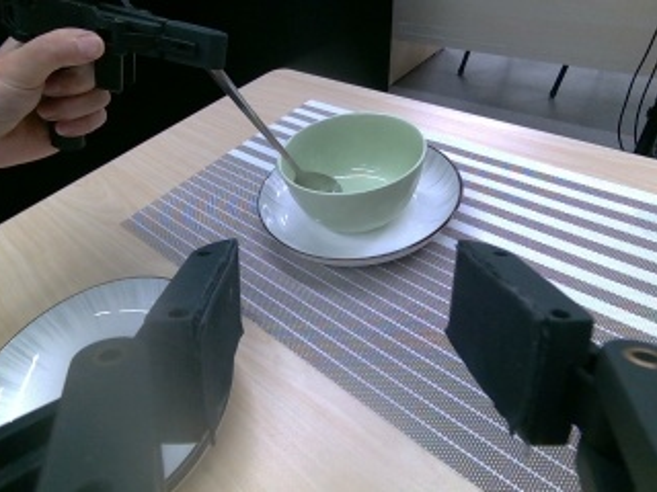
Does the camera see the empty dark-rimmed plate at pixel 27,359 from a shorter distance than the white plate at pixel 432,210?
Yes.
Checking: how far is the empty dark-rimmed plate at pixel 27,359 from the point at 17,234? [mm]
227 mm.
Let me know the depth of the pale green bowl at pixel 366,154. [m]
0.423 m.
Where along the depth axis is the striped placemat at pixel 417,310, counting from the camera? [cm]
33.5 cm.
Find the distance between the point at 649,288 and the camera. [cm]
32.4 cm.
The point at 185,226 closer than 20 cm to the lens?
No.
